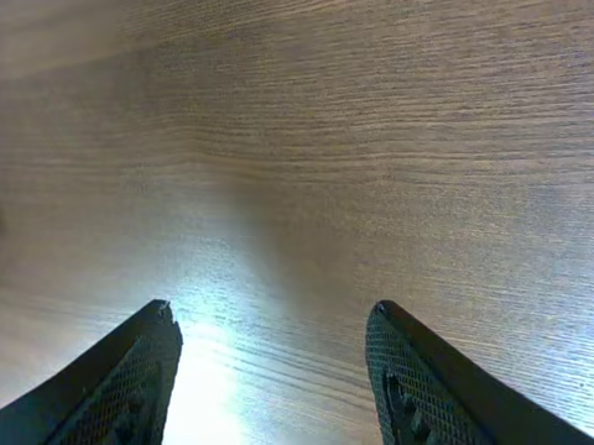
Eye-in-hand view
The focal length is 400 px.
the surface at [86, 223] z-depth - 387mm
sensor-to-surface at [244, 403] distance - 357mm
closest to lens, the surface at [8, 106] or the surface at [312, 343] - The surface at [312, 343]
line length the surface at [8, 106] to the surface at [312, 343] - 386mm
